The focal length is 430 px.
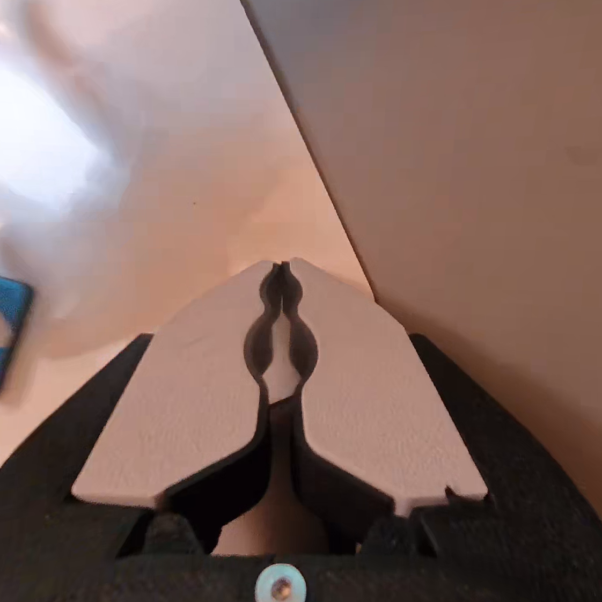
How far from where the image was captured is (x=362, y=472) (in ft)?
0.223

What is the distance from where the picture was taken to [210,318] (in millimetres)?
100

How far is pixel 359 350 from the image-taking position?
9.3cm

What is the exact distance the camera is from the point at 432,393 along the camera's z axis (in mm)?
83

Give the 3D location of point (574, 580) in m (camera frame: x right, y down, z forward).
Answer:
(0.035, 0.036, 0.057)

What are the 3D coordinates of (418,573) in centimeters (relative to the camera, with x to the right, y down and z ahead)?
(1.4, 3.3, 5.3)

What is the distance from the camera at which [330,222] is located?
0.149 metres

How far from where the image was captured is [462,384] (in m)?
0.086

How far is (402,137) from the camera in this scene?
0.150 metres

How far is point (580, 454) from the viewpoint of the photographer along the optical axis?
0.117 meters

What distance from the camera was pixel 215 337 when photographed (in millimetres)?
94
